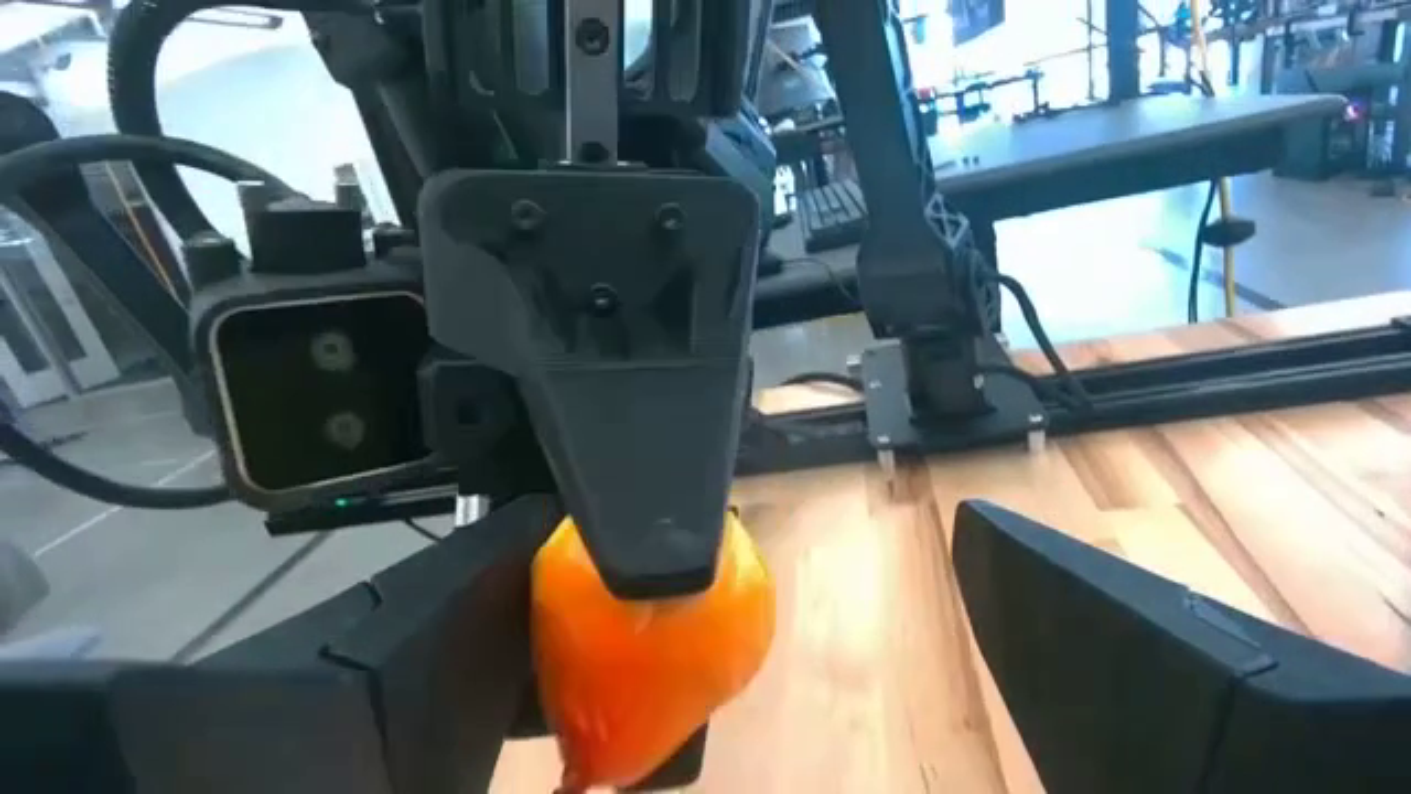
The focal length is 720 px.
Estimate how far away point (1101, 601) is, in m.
0.074
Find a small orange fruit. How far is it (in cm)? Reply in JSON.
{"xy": [651, 618], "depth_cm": 8.3}
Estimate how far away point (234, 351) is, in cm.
13.8
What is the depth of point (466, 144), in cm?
13.7
